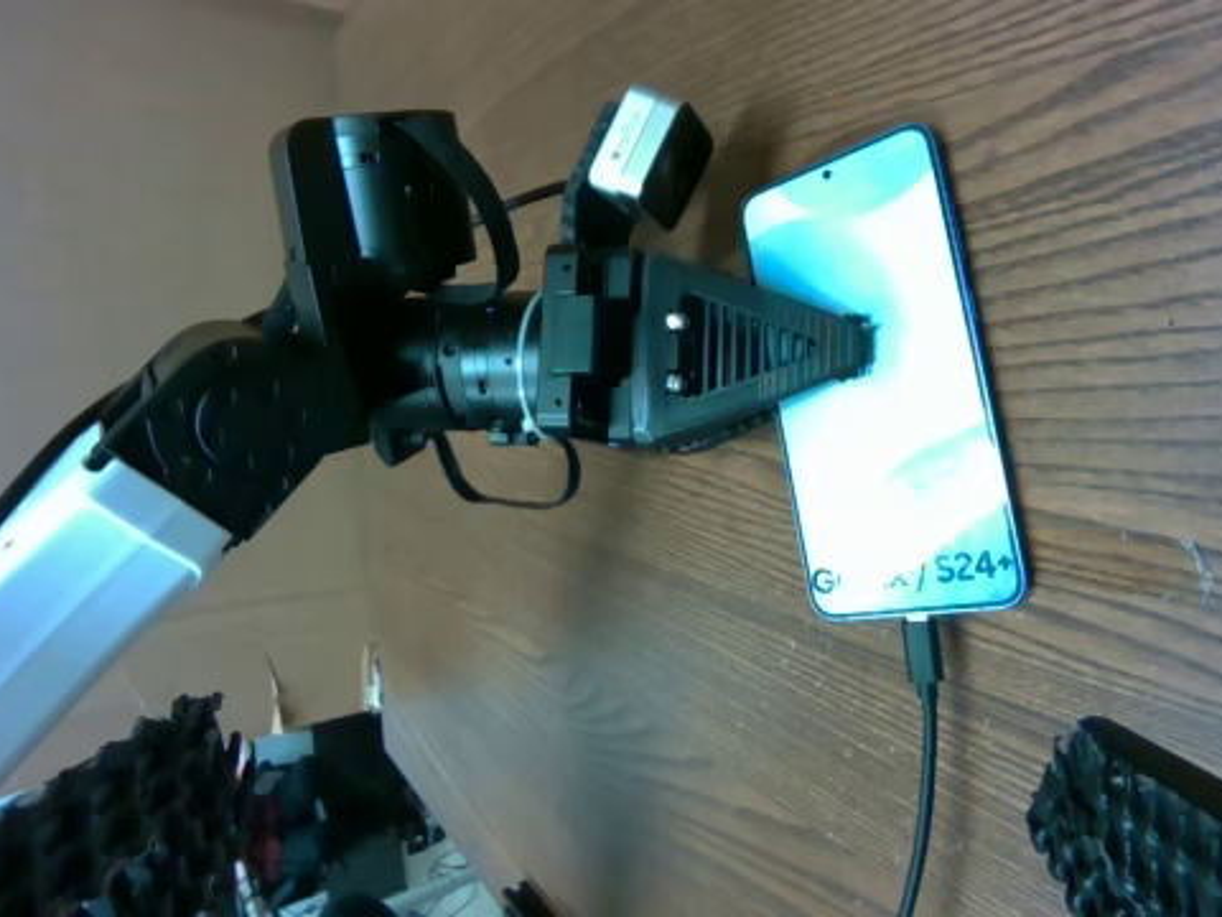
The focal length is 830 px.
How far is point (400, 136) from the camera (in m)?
0.285
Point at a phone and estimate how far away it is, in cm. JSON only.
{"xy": [892, 444], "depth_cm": 28.9}
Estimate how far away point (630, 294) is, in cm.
27.7
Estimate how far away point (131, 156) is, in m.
0.771
